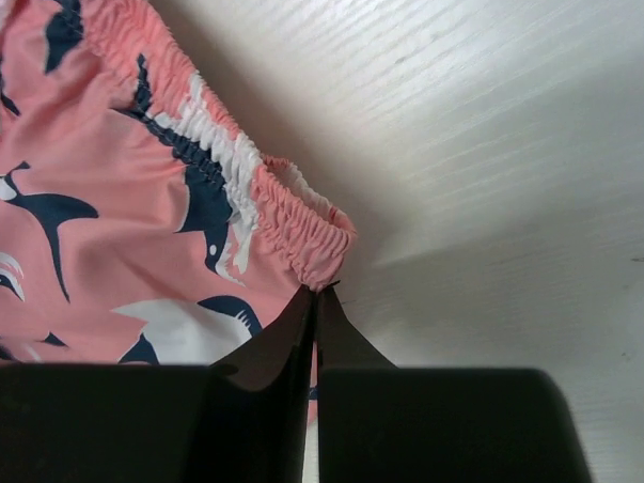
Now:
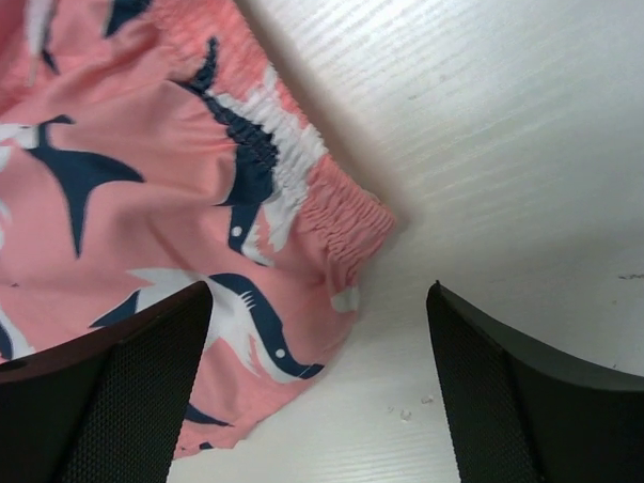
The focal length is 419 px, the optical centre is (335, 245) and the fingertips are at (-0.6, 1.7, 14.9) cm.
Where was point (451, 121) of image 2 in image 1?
[445, 87]
